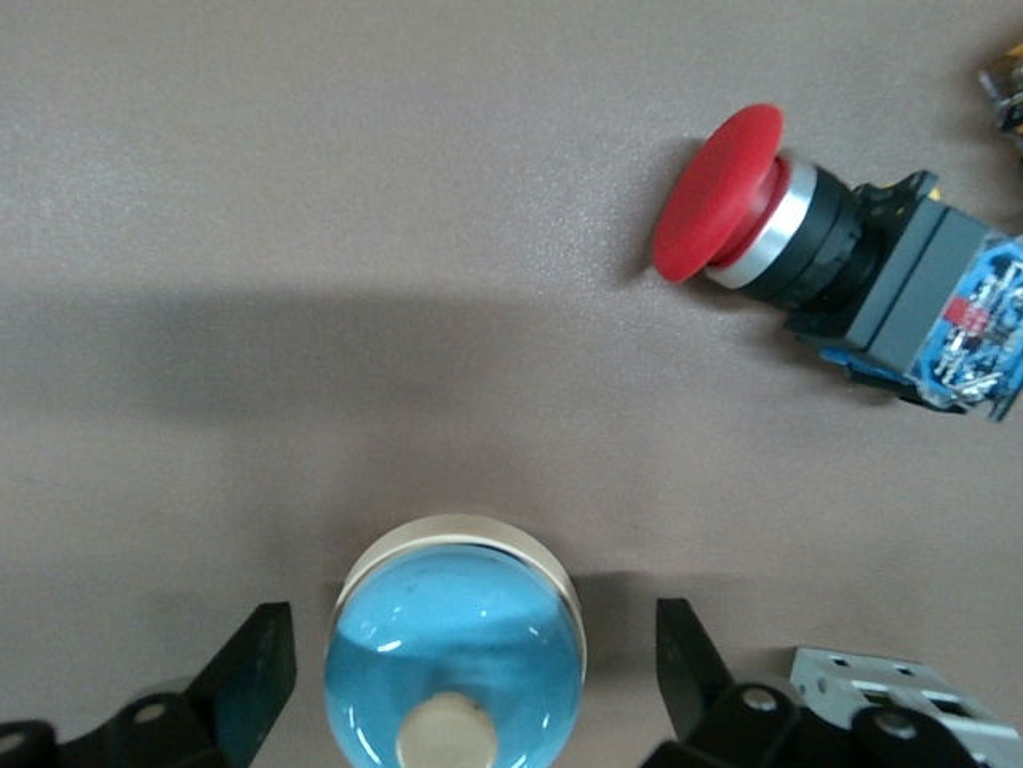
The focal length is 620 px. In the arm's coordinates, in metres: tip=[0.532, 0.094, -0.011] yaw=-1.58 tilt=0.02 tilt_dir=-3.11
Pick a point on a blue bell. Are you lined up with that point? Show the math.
Blue bell: pixel (454, 660)
Going straight down, the gripper lands at: (474, 611)
Offset right in the image ≈ -0.002 m
Offset up in the image ≈ 0.010 m (measured in the arm's xy plane; from this camera angle, the point appears below the landing spot)
Image right, in the arm's axes = (cos(yaw), sin(yaw)) = (cos(-1.58), sin(-1.58)) = (-0.009, -1.000)
Image up, in the arm's axes = (-sin(yaw), cos(yaw)) = (1.000, -0.009)
Move = offset right · image right + offset up · image up = -0.002 · (-0.009, -1.000) + 0.010 · (1.000, -0.009) = (0.010, 0.002) m
Goal = tip + move = (0.532, 0.094) + (0.010, 0.002) = (0.542, 0.096) m
Distance to move = √(0.010² + 0.002²) = 0.010 m
Lined up (within 0.02 m)? 0.010 < 0.02, so yes
